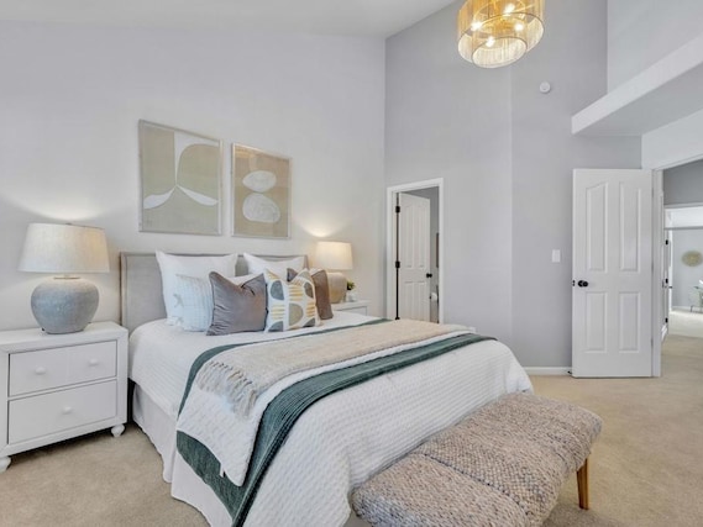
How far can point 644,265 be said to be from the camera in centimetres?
335

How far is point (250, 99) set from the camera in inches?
126

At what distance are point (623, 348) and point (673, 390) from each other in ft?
1.54

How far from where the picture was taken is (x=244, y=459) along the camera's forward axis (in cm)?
121

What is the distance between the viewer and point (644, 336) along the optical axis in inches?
132

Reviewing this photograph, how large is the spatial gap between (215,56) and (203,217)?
52.9 inches

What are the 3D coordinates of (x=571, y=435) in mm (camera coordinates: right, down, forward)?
(834, 651, 1379)

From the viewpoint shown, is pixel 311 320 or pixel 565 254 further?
pixel 565 254

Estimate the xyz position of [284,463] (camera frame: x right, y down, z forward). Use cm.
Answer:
(-20, 61, 111)

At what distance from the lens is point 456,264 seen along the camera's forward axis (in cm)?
381

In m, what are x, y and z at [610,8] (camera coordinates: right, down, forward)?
(2.44, -2.40, 3.41)

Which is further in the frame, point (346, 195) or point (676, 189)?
point (676, 189)

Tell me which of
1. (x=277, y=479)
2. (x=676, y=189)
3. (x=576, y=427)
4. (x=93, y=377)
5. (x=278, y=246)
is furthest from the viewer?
(x=676, y=189)

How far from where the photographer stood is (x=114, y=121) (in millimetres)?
2488

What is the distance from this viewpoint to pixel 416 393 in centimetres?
141

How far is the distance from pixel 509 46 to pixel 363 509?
2.54 m

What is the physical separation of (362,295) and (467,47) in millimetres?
2654

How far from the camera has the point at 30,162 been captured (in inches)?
86.3

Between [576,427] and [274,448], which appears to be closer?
[274,448]

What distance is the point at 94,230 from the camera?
7.08 feet

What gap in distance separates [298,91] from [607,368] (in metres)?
3.93

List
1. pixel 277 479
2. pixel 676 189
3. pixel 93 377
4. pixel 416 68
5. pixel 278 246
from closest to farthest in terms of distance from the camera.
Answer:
pixel 277 479
pixel 93 377
pixel 278 246
pixel 416 68
pixel 676 189

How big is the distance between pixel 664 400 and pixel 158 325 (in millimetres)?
3748
